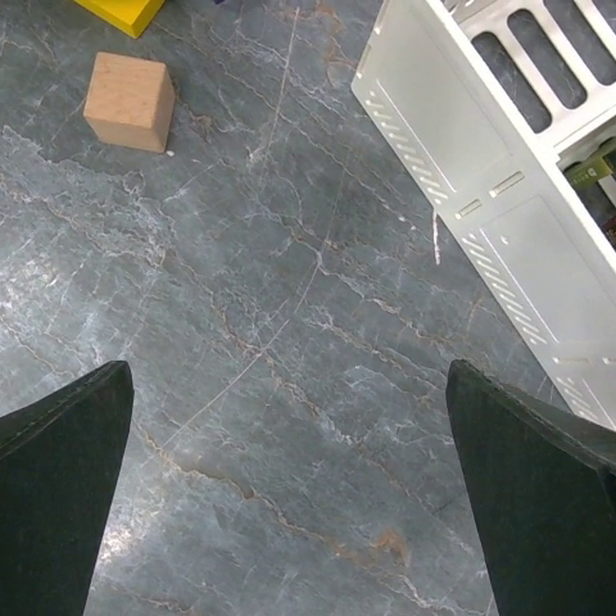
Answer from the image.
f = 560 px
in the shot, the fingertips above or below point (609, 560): above
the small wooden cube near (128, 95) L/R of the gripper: left
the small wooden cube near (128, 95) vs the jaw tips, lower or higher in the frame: higher
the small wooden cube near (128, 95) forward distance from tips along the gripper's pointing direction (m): 0.135
